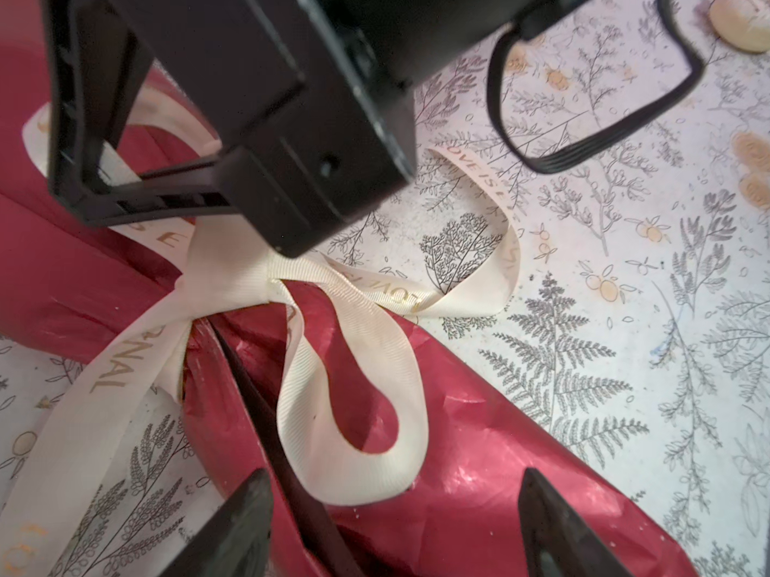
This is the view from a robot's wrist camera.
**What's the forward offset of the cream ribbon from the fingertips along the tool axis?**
2.7 centimetres forward.

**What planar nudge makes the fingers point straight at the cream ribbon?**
The move is 13.8 centimetres left and 5.4 centimetres down.

